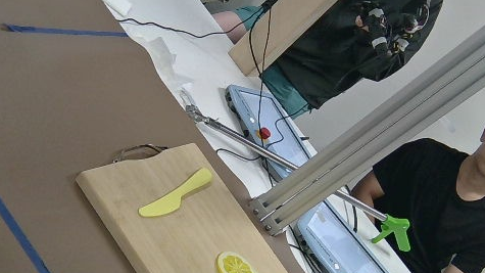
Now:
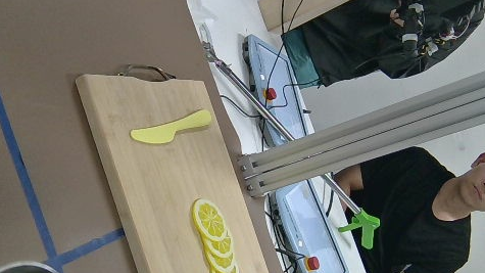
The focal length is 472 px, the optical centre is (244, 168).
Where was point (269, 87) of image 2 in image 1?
[261, 127]
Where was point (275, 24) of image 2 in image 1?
[250, 67]
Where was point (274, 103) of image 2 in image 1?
[270, 141]
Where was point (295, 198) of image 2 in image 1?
[318, 224]
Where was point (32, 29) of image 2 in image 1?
[24, 146]
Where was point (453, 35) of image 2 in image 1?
[418, 25]
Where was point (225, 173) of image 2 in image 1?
[239, 221]
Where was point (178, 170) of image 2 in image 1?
[193, 232]
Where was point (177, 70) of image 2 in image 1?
[167, 140]
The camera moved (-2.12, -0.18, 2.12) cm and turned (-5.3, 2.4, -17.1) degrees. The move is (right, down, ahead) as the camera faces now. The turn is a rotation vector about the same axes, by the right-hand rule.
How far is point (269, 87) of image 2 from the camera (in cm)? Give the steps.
Match in image 1: (261, 127)
Lens distortion: small
With the camera's turn undone = (261, 127) rotated by (5.3, -2.4, 17.1) degrees = (260, 87)
Disparity in x = 260 - 269 = -9 px, too small to triangulate
Depth by eye ≈ 112.5 cm
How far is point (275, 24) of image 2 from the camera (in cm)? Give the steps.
Match in image 1: (250, 67)
Lens distortion: small
With the camera's turn undone = (250, 67) rotated by (5.3, -2.4, 17.1) degrees = (267, 25)
Disparity in x = 267 - 275 = -8 px, too small to triangulate
Depth by eye ≈ 134.0 cm
